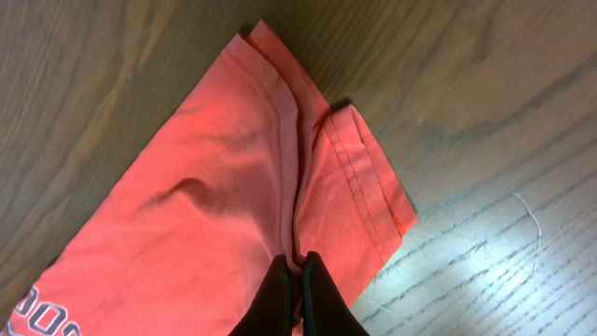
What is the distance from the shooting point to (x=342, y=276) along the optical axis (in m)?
0.210

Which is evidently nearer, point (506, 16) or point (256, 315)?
point (256, 315)

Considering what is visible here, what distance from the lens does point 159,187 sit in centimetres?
23.0

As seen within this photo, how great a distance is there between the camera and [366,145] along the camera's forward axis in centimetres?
19.4

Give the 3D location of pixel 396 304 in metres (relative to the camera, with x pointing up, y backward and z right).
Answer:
(-0.096, -0.210, 0.071)

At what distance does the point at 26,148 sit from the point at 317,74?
279mm

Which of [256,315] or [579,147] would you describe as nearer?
[256,315]

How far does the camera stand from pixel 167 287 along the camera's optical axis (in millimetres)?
246

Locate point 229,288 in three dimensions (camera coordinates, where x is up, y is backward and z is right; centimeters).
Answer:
(-9.3, -23.0, -5.1)

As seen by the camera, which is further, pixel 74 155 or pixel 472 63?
pixel 74 155

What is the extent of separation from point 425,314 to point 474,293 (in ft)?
0.113

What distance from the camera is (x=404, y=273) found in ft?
0.670

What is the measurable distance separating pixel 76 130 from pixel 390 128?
0.255 meters

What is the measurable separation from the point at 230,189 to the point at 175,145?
2.14 inches

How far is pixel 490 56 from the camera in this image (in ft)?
0.544

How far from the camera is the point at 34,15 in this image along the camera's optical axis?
0.244 m

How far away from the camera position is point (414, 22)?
0.173 m
